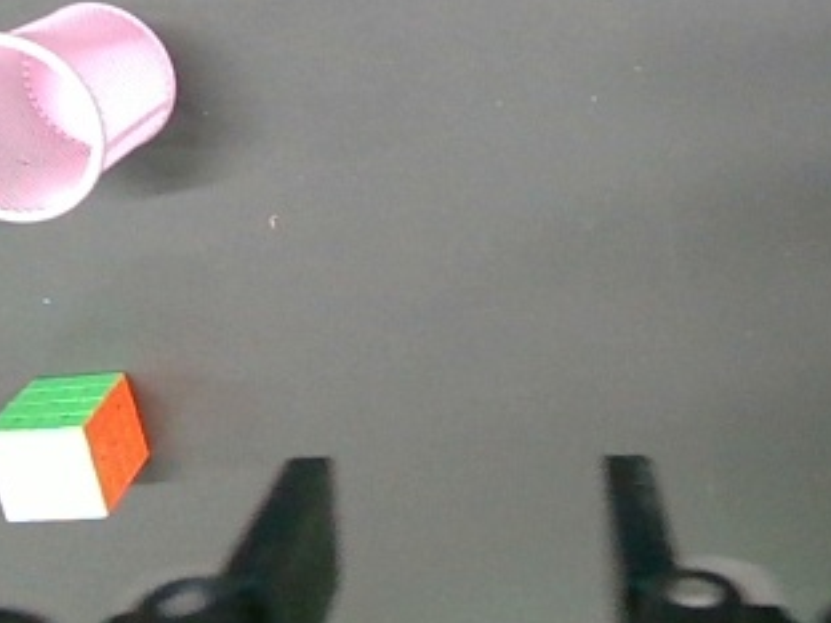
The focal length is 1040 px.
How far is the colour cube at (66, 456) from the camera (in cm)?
59.7
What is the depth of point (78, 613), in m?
0.682
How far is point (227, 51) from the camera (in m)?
0.547
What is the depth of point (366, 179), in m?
0.567
